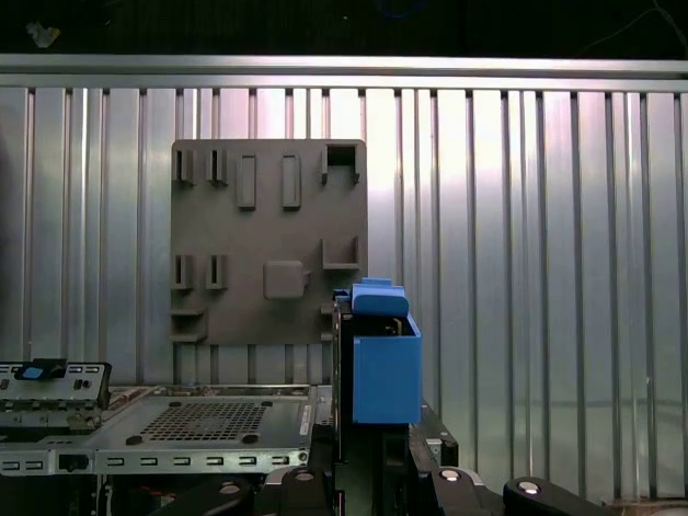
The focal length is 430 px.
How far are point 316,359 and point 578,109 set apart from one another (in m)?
0.403

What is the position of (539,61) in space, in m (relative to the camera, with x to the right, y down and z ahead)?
(0.218, -0.219, 0.481)

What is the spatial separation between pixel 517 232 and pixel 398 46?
1.031 meters

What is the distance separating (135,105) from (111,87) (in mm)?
33

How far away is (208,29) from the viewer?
1288 millimetres

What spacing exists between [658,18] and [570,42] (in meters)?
0.300

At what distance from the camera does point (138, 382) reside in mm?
454

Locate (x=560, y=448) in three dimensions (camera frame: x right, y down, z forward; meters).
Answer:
(0.236, 0.208, 0.468)

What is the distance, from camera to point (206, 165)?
1.439 feet

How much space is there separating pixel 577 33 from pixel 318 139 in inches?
50.76

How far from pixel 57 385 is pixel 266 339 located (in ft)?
0.621

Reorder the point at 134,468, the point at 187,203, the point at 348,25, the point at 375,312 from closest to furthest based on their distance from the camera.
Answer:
the point at 375,312, the point at 134,468, the point at 187,203, the point at 348,25

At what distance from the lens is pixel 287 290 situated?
0.319 metres

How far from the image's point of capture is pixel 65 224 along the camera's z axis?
0.456 m

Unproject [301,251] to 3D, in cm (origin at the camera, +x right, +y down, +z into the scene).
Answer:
(-4.4, -0.7, 45.7)

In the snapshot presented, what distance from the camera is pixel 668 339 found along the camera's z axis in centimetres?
47.8

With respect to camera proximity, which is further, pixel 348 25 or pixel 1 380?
pixel 348 25

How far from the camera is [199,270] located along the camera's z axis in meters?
0.452

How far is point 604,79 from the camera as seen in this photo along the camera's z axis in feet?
1.590

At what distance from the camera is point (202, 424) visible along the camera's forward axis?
0.332m

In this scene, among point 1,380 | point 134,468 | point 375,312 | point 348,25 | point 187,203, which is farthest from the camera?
point 348,25

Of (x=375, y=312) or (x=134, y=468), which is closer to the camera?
(x=375, y=312)
